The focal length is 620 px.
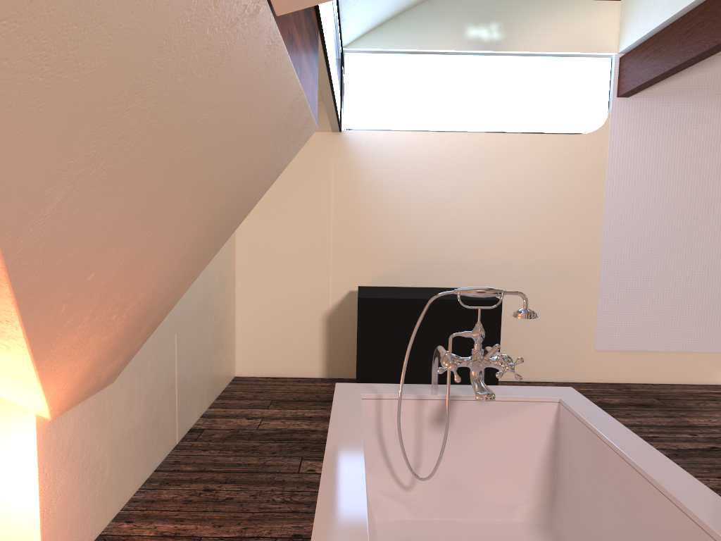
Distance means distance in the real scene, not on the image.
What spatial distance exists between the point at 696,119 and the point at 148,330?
14.3 ft

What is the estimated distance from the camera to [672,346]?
193 inches

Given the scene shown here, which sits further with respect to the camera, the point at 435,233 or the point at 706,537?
the point at 435,233

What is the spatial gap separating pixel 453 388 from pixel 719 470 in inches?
76.3

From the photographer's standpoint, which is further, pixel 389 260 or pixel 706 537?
pixel 389 260

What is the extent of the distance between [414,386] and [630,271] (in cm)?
339

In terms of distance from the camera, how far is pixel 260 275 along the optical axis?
15.9 ft

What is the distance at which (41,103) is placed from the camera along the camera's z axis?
71cm

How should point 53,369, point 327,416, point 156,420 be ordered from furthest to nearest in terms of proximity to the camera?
point 327,416, point 156,420, point 53,369

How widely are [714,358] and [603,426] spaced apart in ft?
12.8

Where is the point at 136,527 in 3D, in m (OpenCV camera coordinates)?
(-0.88, 0.91, 2.45)

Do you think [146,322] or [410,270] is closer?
[146,322]

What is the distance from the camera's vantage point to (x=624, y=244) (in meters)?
4.81

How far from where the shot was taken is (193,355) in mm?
3665

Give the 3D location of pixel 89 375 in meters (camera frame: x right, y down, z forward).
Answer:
(-0.86, 0.26, 1.99)

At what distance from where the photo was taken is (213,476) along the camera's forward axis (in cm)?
297

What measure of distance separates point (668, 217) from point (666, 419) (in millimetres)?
1654

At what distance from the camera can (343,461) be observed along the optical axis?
55.1 inches

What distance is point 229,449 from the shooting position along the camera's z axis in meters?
3.32

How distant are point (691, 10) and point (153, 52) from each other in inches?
152

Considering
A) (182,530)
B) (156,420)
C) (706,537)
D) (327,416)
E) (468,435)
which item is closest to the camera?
(706,537)

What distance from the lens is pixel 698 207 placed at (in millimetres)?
4783

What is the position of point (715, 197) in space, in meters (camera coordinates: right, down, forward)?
(2.72, -0.75, 4.78)
